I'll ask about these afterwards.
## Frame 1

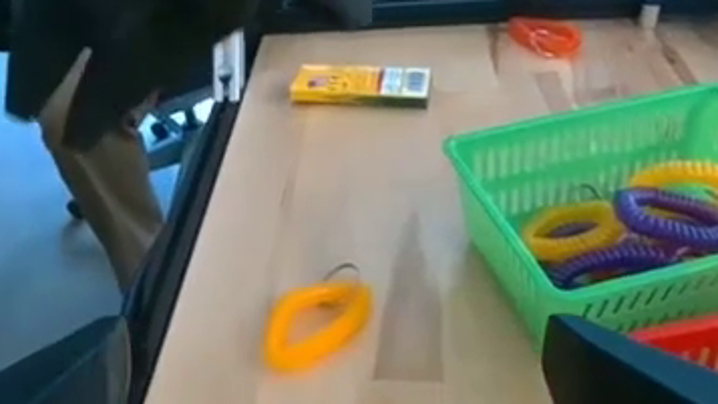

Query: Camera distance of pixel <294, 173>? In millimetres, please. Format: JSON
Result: {"result_mm": 408}
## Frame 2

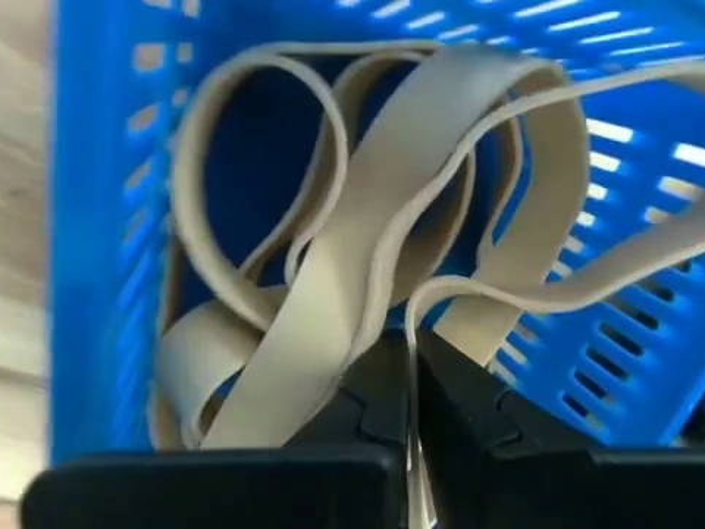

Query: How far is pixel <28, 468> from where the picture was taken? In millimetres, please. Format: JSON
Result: {"result_mm": 124}
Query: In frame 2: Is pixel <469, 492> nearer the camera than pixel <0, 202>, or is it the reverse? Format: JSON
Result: {"result": "pixel <469, 492>"}
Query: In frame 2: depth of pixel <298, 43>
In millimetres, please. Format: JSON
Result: {"result_mm": 94}
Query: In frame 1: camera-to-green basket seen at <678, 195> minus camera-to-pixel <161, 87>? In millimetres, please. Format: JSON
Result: {"result_mm": 86}
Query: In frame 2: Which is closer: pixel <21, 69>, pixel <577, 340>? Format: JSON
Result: {"result": "pixel <21, 69>"}
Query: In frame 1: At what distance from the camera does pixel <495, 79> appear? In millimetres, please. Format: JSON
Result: {"result_mm": 486}
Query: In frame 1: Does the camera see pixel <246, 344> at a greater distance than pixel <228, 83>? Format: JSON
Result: {"result": false}
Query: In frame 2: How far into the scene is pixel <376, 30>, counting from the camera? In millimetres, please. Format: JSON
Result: {"result_mm": 101}
